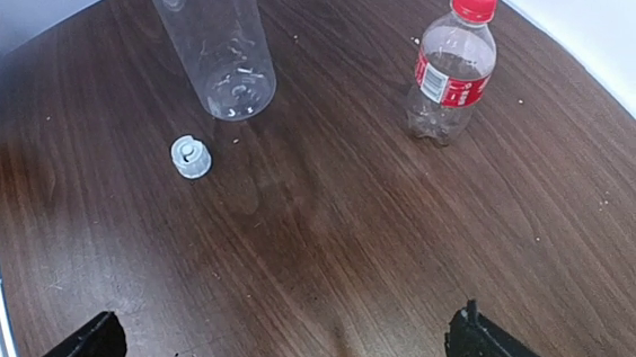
If the camera panned right, would the white cap at x=191, y=157's distance from the centre of the view grow?
Answer: yes
To make 'the white cap at x=191, y=157 is ___ the camera than the red cap at x=474, y=2' false, which would you put in the blank, closer to or farther from?
Answer: closer to
In a horizontally flipped, selfie-style version of this photo, is the white cap at x=191, y=157 on the right or left?
Answer: right
If each half of the frame held a separate inventory, which half's inventory, right or left, would contain the small bottle at x=457, y=57?
Answer: right
Going from the bottom of the image toward the top, which do you get to later: the white cap at x=191, y=157 or the small bottle at x=457, y=57?
Answer: the small bottle
To crop the small bottle at x=457, y=57 out of the photo while keeping the red cap at x=474, y=2, which edge should you trim from: top or bottom?
Answer: bottom
